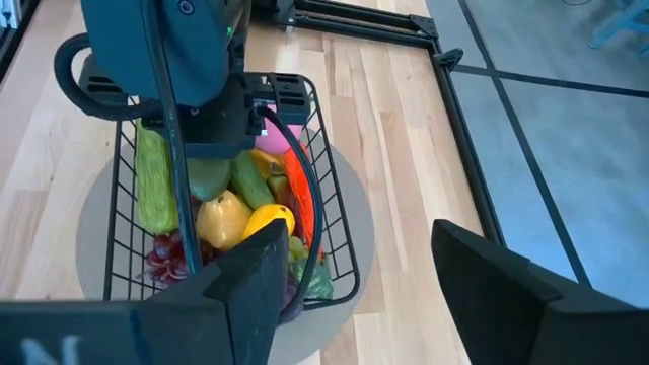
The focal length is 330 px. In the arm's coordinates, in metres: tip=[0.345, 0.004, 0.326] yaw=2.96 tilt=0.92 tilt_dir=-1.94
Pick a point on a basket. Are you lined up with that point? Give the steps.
Basket: pixel (129, 285)
Going straight down, the gripper lands at: (282, 315)
Offset right in the image ≈ -0.162 m
Offset up in the image ≈ 0.046 m
Image right, in the arm's axes = (cos(yaw), sin(yaw)) = (cos(2.96), sin(2.96)) = (-0.984, 0.181)
Image up, in the arm's axes = (-sin(yaw), cos(yaw)) = (-0.181, -0.984)
Move = offset right × image right + offset up × image up = -0.162 × (-0.984, 0.181) + 0.046 × (-0.181, -0.984) = (0.151, -0.075) m
Goal = tip + move = (0.345, 0.004) + (0.151, -0.075) = (0.496, -0.071) m
Distance to move = √(0.151² + (-0.075)²) = 0.169 m
Lined up (within 0.02 m)? 0.169 ≥ 0.02, so no
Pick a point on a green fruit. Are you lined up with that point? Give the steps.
Green fruit: pixel (248, 184)
Going straight down, the gripper lands at: (282, 315)
Offset right in the image ≈ -0.042 m
Offset up in the image ≈ 0.154 m
Image right, in the arm's axes = (cos(yaw), sin(yaw)) = (cos(2.96), sin(2.96)) = (-0.984, 0.181)
Image up, in the arm's axes = (-sin(yaw), cos(yaw)) = (-0.181, -0.984)
Move = offset right × image right + offset up × image up = -0.042 × (-0.984, 0.181) + 0.154 × (-0.181, -0.984) = (0.013, -0.159) m
Goal = tip + move = (0.345, 0.004) + (0.013, -0.159) = (0.358, -0.155) m
Distance to move = √(0.013² + (-0.159)²) = 0.160 m
Lined up (within 0.02 m)? 0.160 ≥ 0.02, so no
